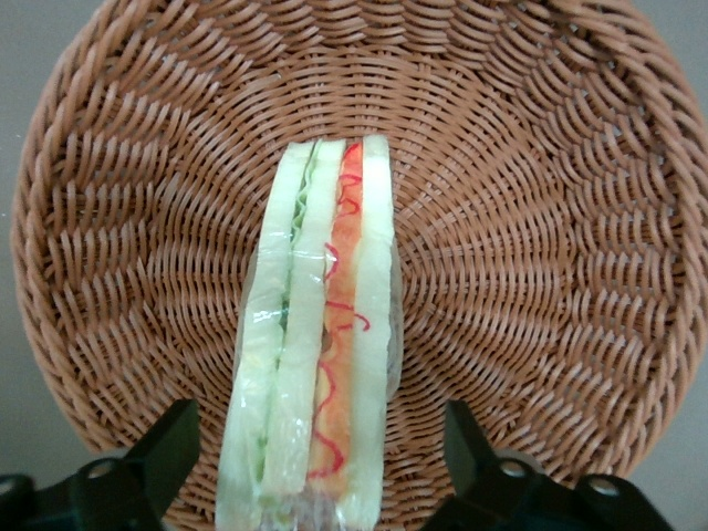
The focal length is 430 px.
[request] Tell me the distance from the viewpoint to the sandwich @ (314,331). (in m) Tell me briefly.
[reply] Somewhere near 0.138 m.
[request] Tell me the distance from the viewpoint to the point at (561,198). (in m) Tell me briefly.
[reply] Somewhere near 0.209 m.
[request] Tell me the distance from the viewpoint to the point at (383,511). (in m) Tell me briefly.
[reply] Somewhere near 0.227 m.
